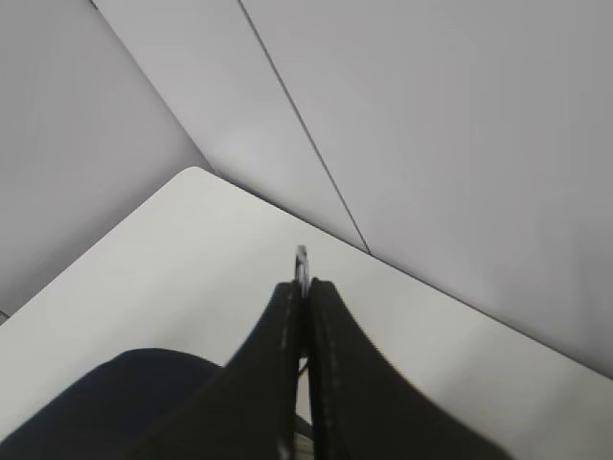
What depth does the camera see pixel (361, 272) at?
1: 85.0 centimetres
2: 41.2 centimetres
2
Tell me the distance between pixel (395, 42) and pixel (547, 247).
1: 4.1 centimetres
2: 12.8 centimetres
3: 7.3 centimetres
2
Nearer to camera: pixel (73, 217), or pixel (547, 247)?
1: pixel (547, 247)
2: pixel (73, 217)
1
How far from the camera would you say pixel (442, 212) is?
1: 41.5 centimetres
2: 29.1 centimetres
2
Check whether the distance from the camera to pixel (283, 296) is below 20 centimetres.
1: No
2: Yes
2
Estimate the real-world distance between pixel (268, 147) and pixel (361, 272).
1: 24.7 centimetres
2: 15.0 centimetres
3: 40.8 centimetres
2
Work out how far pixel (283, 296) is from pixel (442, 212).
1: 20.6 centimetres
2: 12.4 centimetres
1
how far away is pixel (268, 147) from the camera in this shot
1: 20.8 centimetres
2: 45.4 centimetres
2
